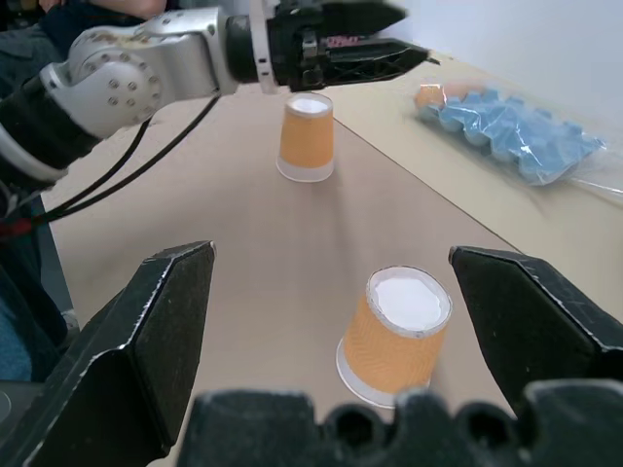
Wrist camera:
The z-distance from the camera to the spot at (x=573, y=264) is 0.371 m.
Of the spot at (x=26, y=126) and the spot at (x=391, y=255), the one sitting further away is the spot at (x=391, y=255).
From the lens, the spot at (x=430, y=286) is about 0.239 m away.
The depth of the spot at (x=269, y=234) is 0.381 m.
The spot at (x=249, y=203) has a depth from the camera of 0.416 m.
